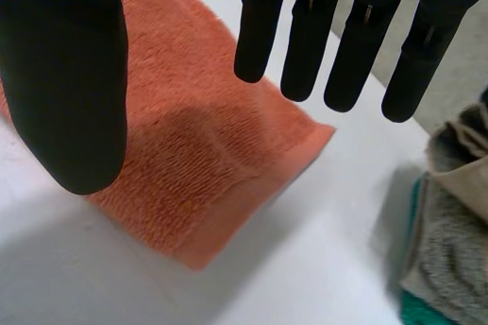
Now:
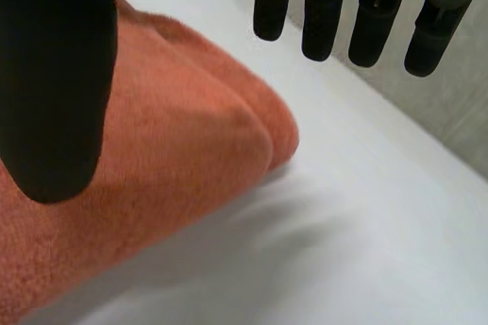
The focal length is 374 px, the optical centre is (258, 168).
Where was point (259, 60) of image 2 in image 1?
out of view
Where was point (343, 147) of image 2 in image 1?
out of view
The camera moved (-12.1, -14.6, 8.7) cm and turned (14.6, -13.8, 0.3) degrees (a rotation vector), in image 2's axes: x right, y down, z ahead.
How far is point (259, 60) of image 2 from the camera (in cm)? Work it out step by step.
Match in image 1: out of view, so can't triangulate
Depth by eye: about 47.4 cm
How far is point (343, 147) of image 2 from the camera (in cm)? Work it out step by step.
Match in image 1: out of view, so can't triangulate
Depth by eye: about 38.5 cm
